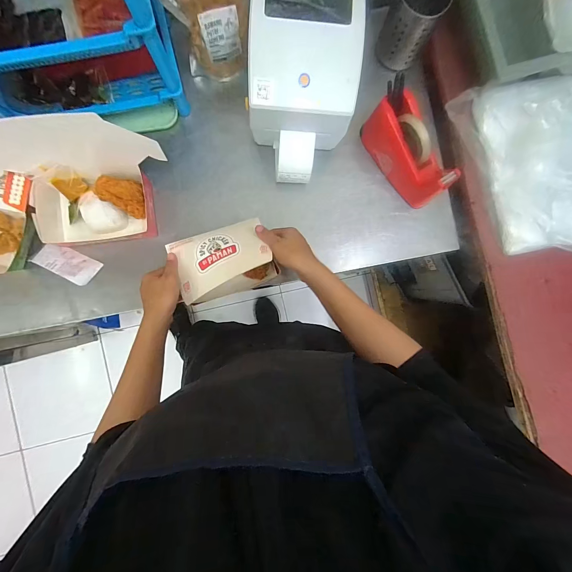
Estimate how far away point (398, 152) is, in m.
0.526
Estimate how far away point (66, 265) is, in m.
0.558
